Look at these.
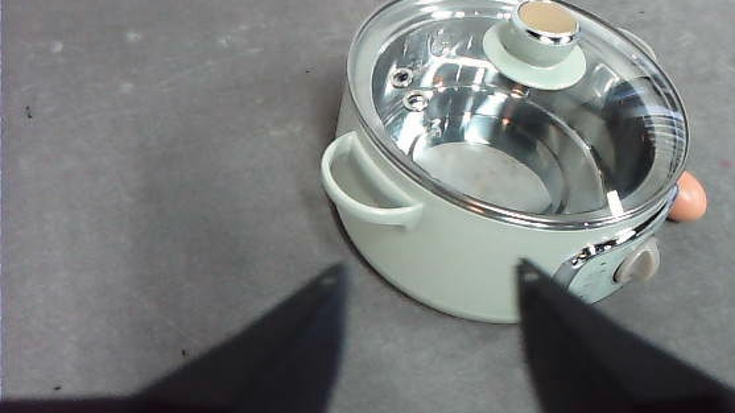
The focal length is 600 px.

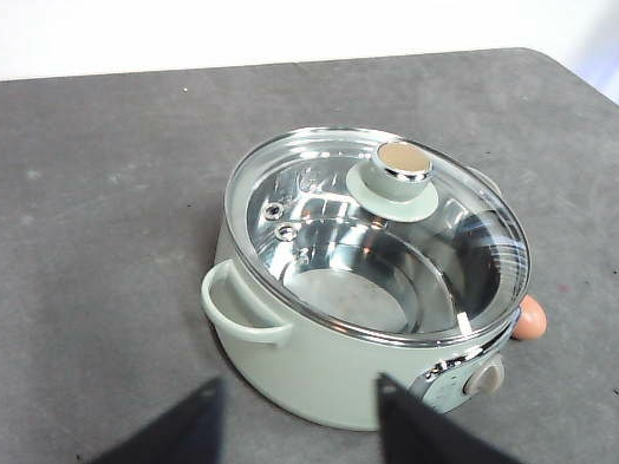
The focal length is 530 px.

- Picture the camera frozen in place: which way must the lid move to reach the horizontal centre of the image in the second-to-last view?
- left
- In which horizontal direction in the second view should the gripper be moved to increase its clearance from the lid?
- left
